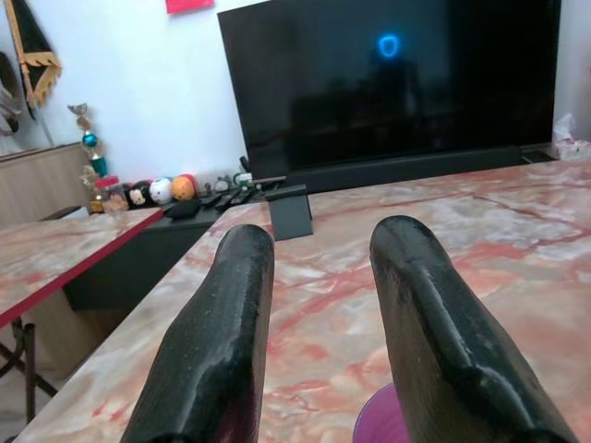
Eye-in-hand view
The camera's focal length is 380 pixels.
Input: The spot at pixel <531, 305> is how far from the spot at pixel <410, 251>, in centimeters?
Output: 34.1 cm
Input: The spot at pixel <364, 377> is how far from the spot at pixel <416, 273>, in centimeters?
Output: 26.6 cm
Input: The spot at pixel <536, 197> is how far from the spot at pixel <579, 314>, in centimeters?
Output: 32.0 cm
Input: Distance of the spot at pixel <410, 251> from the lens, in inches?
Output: 3.3 in
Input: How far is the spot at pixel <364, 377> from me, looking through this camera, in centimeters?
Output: 31.0 cm
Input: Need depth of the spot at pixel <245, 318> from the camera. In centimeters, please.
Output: 6.5 cm
